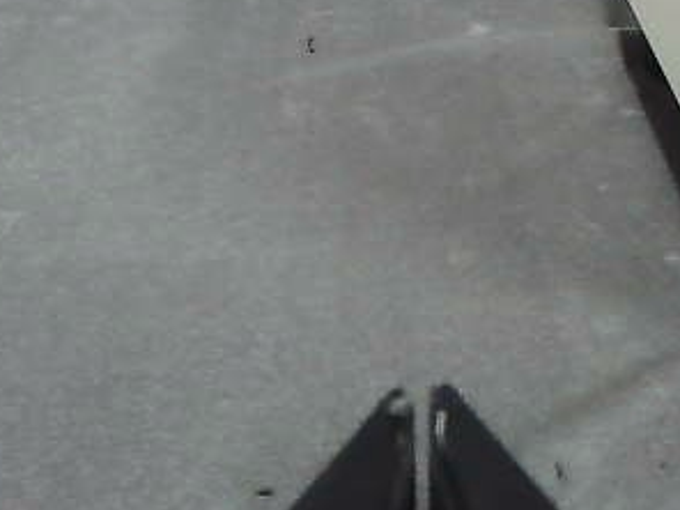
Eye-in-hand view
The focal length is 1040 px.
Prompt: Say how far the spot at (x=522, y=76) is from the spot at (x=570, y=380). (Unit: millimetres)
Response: Best guess: 178 mm.

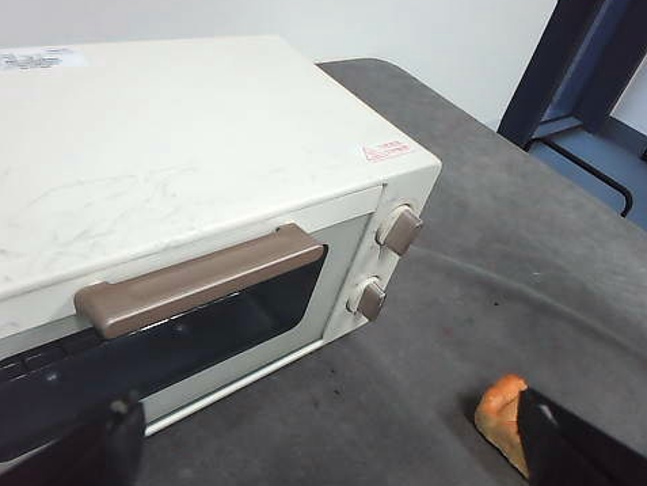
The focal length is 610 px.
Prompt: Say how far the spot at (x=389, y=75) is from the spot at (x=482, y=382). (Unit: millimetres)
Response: Best guess: 703 mm.

